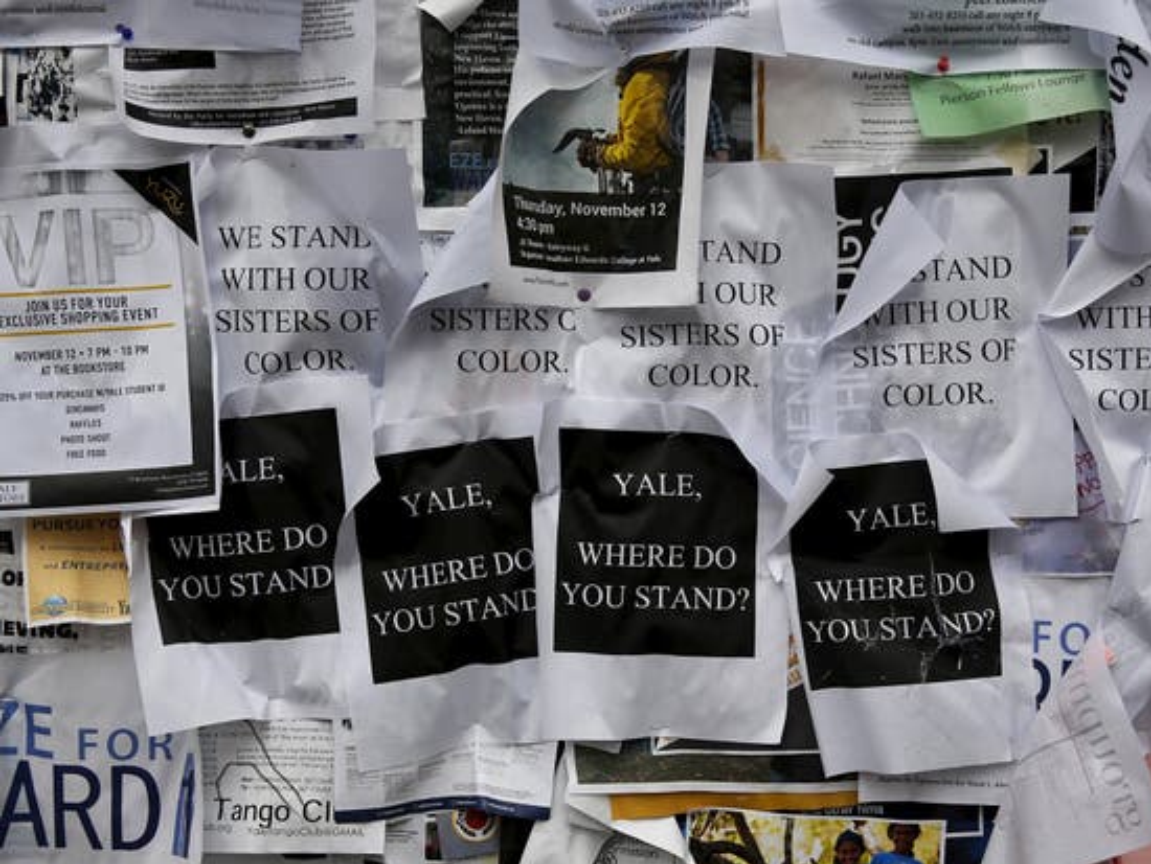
estimated depth of the green paper slip near [1003, 99] ... 1.86 m.
bigger of the white sheet of paper near [256, 565] and the green paper slip near [1003, 99] ... The white sheet of paper.
the white sheet of paper near [256, 565] est. width ... 0.20 m.
